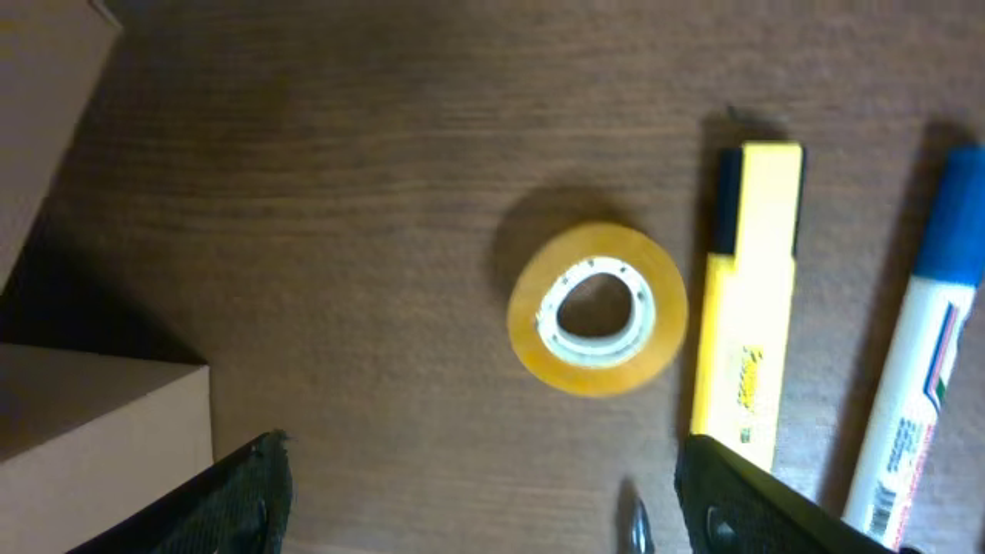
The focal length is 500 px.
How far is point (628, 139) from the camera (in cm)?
16.6
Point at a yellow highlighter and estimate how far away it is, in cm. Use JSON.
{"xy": [750, 259], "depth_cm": 15.1}
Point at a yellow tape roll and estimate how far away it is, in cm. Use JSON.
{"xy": [596, 367], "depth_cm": 16.2}
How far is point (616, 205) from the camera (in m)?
0.17
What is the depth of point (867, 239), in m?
0.16
